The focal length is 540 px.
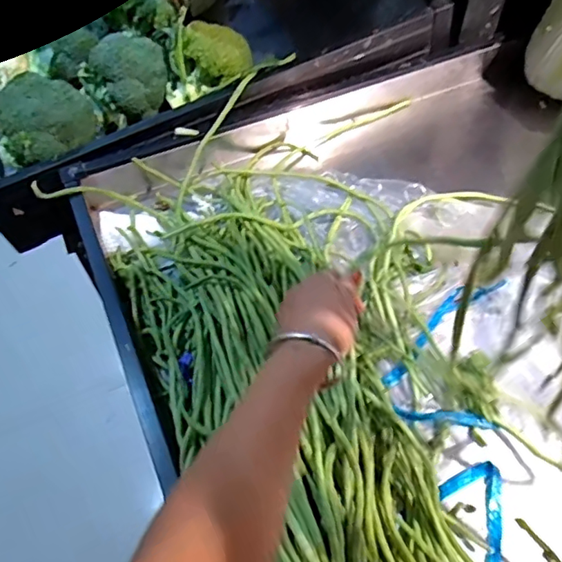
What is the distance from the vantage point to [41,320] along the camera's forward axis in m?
1.714

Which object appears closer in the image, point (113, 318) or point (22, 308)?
point (113, 318)

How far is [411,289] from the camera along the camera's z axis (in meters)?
0.706

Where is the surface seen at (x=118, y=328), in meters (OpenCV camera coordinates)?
(-0.185, 0.054, 0.616)

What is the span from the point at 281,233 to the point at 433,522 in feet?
1.320

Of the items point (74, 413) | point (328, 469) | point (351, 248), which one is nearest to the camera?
point (328, 469)

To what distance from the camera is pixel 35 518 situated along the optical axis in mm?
1358

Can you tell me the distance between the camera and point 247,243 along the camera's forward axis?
2.330 ft

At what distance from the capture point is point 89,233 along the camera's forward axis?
0.715 meters

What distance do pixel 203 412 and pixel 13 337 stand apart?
1.363 m

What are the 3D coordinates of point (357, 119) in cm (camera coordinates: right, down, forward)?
(13.3, -27.9, 93.5)

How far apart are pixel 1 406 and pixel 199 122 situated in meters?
1.194

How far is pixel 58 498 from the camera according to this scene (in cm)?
140.2

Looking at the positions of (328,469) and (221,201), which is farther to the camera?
(221,201)

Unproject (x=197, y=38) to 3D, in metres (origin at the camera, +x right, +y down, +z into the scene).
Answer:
(-0.124, -0.362, 0.809)

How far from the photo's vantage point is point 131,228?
74.4 cm

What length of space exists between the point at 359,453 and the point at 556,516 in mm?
215

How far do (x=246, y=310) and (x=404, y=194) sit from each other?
1.089 feet

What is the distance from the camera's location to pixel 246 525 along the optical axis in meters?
0.264

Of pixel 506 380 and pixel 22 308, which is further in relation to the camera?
pixel 22 308

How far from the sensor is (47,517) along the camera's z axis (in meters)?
1.361

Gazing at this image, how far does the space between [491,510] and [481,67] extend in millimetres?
762

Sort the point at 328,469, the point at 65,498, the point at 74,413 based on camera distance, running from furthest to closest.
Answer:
1. the point at 74,413
2. the point at 65,498
3. the point at 328,469
